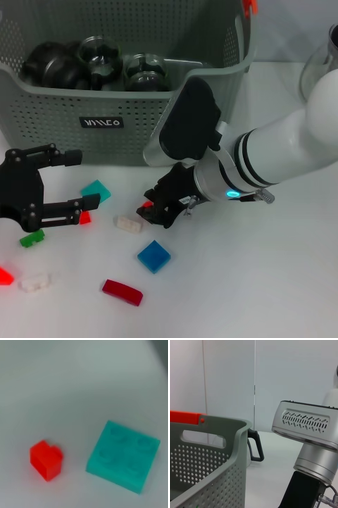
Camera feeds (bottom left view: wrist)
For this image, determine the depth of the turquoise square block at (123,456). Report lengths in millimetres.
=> I'd estimate 227 mm.
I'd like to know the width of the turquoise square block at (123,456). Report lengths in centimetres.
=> About 3.1 cm, judging by the image.
